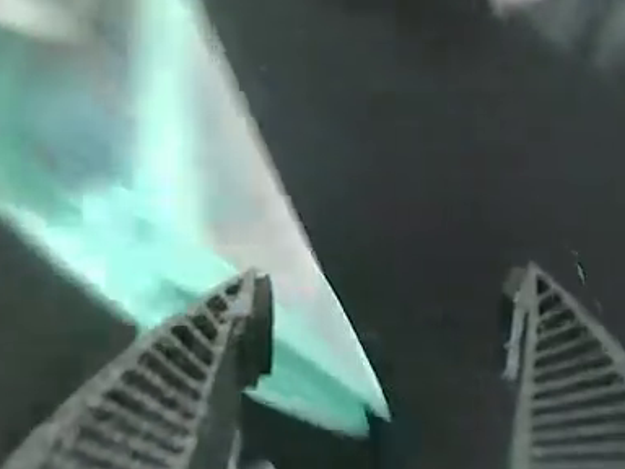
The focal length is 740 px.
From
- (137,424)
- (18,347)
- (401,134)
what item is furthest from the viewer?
(401,134)

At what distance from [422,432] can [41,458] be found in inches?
9.59

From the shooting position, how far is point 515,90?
0.442m

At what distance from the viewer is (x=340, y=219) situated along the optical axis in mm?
369

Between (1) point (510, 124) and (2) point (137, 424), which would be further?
(1) point (510, 124)

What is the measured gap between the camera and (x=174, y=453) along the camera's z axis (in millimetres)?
94

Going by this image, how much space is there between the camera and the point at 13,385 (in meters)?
0.302

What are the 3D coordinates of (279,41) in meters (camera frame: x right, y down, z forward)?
(-0.020, -0.115, 0.436)

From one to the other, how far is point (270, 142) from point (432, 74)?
0.116m

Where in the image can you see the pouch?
(134, 171)

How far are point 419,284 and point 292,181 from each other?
83mm

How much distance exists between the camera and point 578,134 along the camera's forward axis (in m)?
0.428

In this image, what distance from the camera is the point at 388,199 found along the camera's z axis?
0.380m

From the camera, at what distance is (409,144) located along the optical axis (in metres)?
0.404

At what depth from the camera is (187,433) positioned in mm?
98

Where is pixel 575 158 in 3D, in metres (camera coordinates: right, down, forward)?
(0.150, -0.043, 0.416)

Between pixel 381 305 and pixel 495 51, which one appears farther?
pixel 495 51

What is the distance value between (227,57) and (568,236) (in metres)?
0.213
